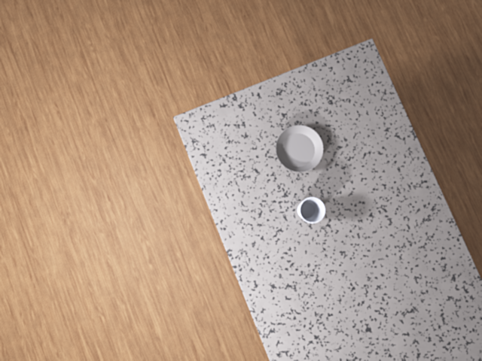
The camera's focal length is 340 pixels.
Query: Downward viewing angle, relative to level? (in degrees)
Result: 85 degrees.
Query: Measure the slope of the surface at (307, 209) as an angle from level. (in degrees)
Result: 0 degrees.
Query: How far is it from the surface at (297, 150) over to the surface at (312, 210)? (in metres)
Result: 0.185 m.
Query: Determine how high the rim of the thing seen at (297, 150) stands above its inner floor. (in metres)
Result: 0.024 m.
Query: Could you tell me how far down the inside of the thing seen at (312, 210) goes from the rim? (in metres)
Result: 0.082 m.
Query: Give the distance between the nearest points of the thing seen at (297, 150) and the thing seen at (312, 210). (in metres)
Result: 0.081 m.
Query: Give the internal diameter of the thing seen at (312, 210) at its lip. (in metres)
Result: 0.066 m.
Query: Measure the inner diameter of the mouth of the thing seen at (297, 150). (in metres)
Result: 0.138 m.
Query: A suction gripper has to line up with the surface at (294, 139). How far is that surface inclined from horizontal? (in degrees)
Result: 0 degrees.
